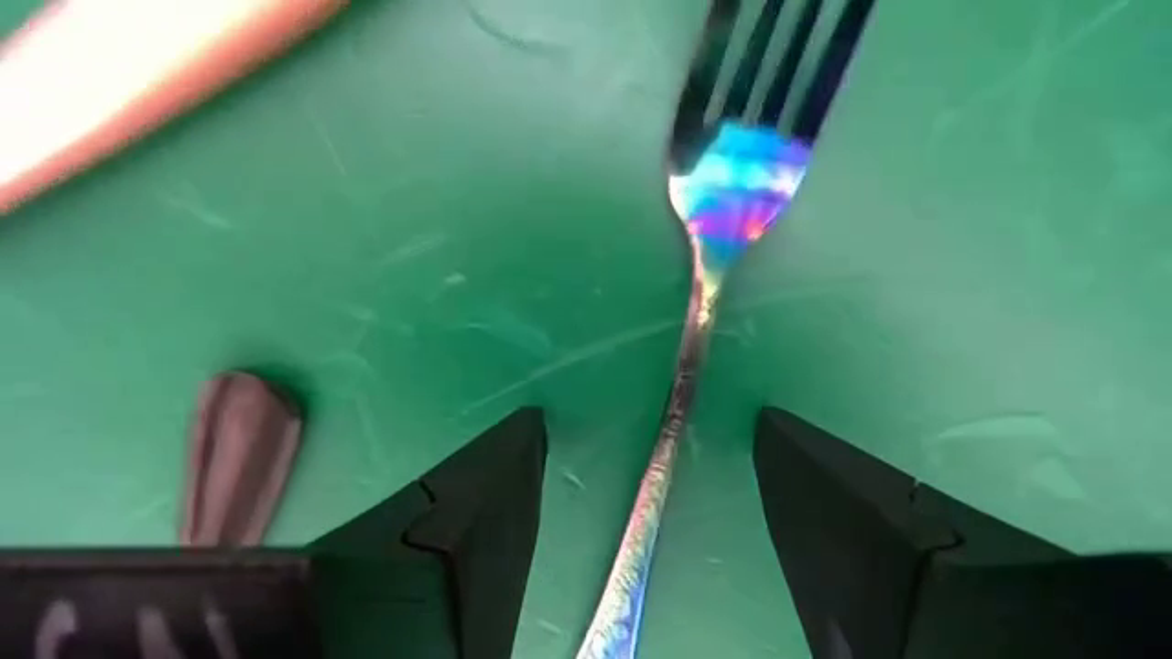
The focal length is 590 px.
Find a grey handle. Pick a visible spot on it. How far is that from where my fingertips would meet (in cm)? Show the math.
Where the fingertips would meet: at (643, 432), depth ≈ 10.9 cm
Grey handle: at (233, 454), depth ≈ 11.1 cm
Ahead = object depth - fingertip depth = 11.1 - 10.9 = 0.2 cm
Right of the fingertips ≈ -7.7 cm
Down from the fingertips ≈ 0.5 cm
Straight-line distance = √(ahead² + right² + down²) = √(0.2² + (-7.7)² + 0.5²) = 7.7 cm
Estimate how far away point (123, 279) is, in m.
0.106
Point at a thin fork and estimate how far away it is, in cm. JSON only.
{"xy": [687, 367], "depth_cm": 11.0}
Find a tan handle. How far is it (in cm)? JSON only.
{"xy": [149, 83], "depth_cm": 9.4}
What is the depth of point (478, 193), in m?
0.104
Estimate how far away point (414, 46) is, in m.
0.098
